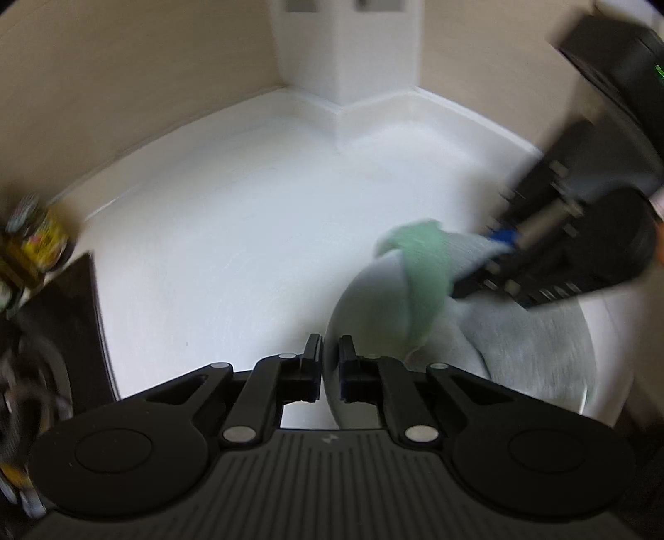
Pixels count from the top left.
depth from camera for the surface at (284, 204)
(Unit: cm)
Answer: Approximately 29.9 cm.
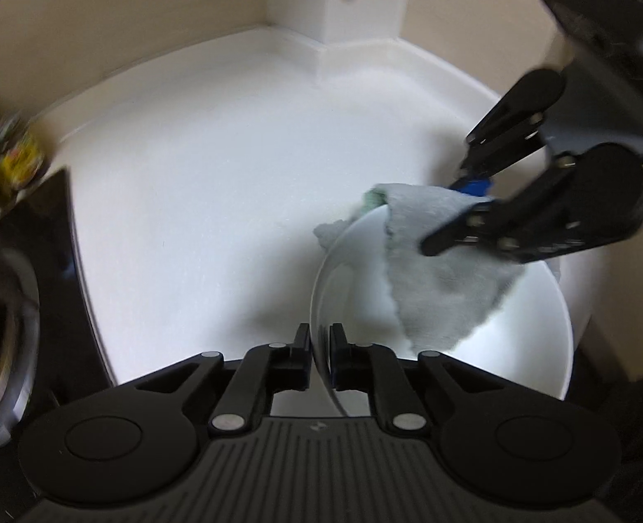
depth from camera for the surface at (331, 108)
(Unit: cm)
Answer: Approximately 34.9 cm.
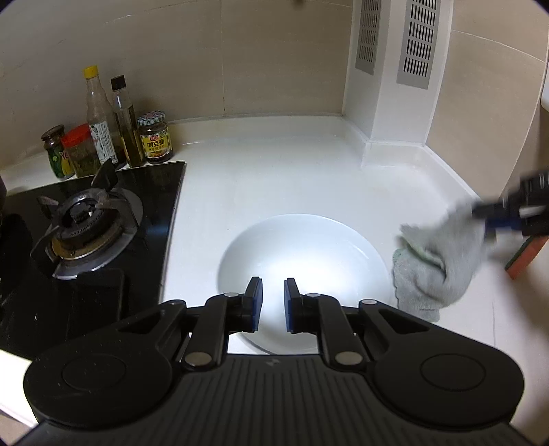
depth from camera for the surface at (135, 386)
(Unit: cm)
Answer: Approximately 4.5 cm.
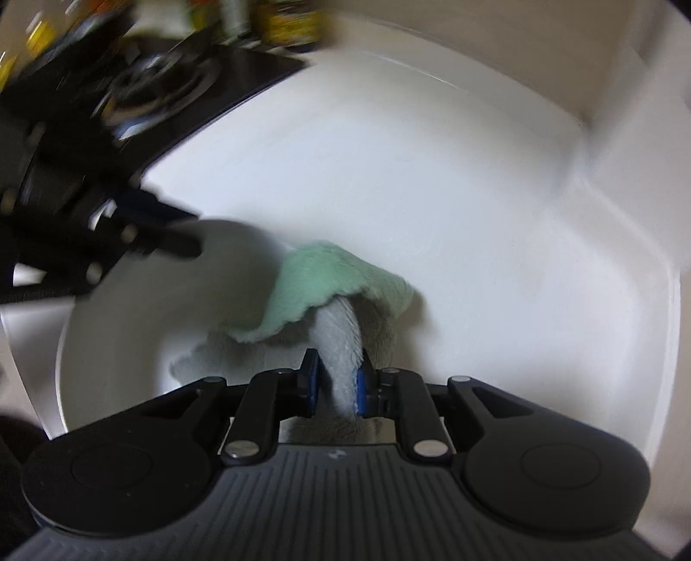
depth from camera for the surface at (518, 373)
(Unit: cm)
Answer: Approximately 20.2 cm.
